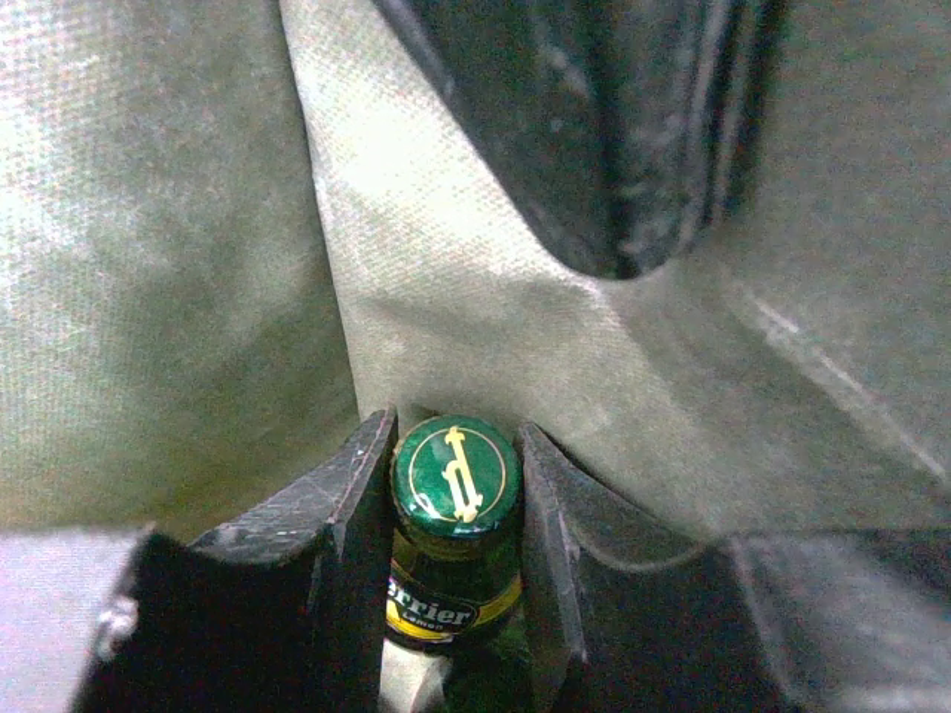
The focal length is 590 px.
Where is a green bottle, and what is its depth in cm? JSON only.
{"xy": [453, 593], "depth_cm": 12.9}
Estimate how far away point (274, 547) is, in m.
0.07
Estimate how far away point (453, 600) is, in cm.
13.0
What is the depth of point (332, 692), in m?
0.08
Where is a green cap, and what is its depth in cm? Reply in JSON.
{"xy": [456, 474], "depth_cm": 11.7}
